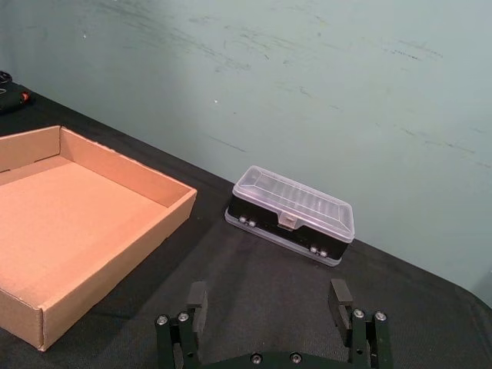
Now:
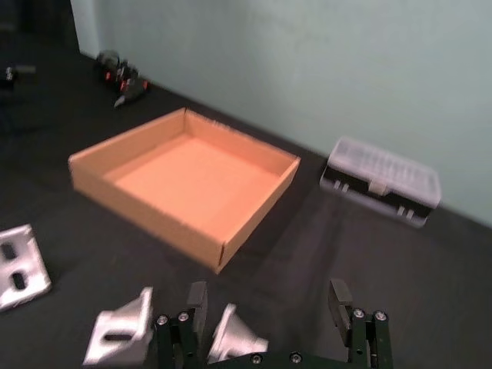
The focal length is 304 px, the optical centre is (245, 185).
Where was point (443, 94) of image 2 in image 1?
[358, 127]
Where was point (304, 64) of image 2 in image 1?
[224, 91]
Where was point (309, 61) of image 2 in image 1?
[228, 88]
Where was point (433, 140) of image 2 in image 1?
[351, 172]
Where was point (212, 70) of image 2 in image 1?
[127, 93]
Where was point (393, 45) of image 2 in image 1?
[310, 76]
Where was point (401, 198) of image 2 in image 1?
[314, 232]
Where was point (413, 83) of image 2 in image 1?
[329, 114]
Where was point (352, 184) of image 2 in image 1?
[261, 216]
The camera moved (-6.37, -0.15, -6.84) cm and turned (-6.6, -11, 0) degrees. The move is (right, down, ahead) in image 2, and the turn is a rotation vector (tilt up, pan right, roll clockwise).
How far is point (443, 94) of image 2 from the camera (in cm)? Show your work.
Match in image 1: (358, 127)
Lens distortion: small
Corrected for the turn = (358, 127) rotated by (6.6, 11, 0) degrees = (436, 82)
Shift in y = 82 − 94 = -12 px
Pixels from centre = 82 − 185 = -103 px
Depth = (focal length × move down − pixels from centre × move ahead) ÷ shift = (304 × (-0.15) − (-103) × (-6.84)) ÷ (-12) = (-45.6 − 704.52) ÷ (-12) = -750.12 ÷ (-12) = 62.5 cm
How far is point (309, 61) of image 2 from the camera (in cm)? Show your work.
Match in image 1: (228, 88)
Lens distortion: small
Corrected for the turn = (228, 88) rotated by (6.6, 11, 0) degrees = (287, 47)
Shift in x = 287 − 309 = -22 px
Pixels from centre = 287 − 245 = 42 px
Depth = (focal length × move right − pixels from centre × move ahead) ÷ shift = (304 × (-6.37) − 42 × (-6.84)) ÷ (-22) = (-1936.48 − (-287.28)) ÷ (-22) = -1649.2 ÷ (-22) = 75.0 cm
